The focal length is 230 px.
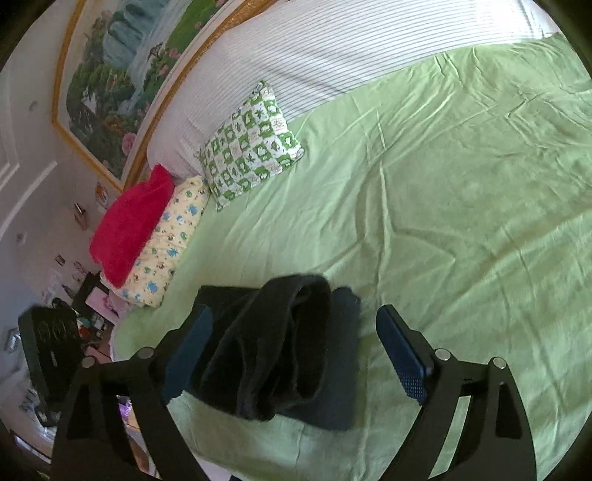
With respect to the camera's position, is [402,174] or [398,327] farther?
[402,174]

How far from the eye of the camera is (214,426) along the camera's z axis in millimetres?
217

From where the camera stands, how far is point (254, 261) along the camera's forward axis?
0.392 m

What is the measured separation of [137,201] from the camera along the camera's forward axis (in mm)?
649

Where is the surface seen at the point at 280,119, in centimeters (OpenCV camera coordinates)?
(-3.4, -30.0, 49.3)

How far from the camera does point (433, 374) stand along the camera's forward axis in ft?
0.200

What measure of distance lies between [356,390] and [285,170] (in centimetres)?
47.9

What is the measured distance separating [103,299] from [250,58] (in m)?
1.944

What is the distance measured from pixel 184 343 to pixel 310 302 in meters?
0.115

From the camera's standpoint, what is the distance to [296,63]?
0.416 m

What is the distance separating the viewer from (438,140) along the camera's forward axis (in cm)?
24.1

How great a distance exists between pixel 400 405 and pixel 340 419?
1.77 inches

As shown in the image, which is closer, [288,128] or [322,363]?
[322,363]

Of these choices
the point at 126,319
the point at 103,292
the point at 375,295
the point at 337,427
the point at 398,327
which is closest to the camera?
the point at 398,327

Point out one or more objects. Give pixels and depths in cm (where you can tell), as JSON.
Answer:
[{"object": "striped headboard", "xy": [333, 48]}, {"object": "green-and-white checked pillow", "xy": [252, 144], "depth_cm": 52.1}, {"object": "red cushion", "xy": [130, 222], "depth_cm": 61.3}, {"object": "framed painting", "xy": [122, 81]}, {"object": "yellow patterned pillow", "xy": [167, 244], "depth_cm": 66.3}]

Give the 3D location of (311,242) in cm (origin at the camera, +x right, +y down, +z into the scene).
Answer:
(2.4, -0.1, 32.6)

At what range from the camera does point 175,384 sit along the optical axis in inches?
2.54

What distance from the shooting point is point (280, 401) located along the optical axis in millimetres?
130
